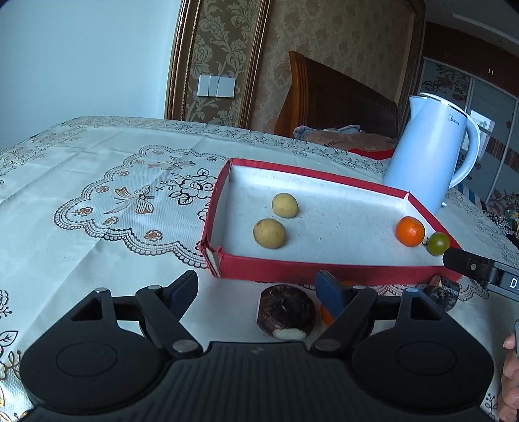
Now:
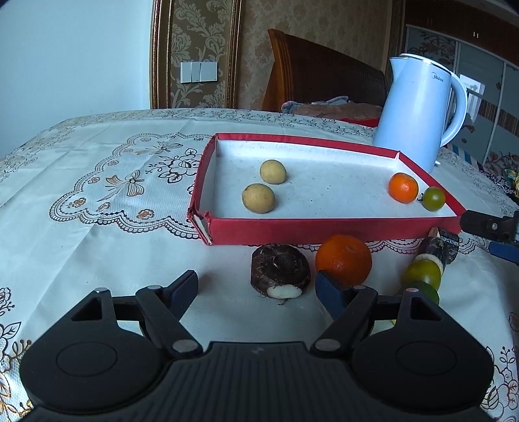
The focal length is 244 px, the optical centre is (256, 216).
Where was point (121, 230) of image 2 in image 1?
[128, 249]
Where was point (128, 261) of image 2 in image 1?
[133, 284]
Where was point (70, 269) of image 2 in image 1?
[72, 284]
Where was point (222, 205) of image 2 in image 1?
[232, 235]
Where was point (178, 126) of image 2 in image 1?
[192, 142]
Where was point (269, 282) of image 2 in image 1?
[276, 325]
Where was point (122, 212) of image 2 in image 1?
[129, 229]
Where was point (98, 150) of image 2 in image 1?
[109, 156]
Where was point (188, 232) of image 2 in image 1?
[196, 260]
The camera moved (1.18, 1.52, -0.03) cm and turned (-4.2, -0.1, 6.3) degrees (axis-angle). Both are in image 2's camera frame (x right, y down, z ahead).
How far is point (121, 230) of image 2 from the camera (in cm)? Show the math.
Same point in image 1: (128, 249)
Lens distortion: too large to triangulate
Depth: about 20.0 cm
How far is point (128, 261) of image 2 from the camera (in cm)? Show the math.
Same point in image 1: (133, 284)
Lens distortion: too large to triangulate
Depth: about 17.2 cm
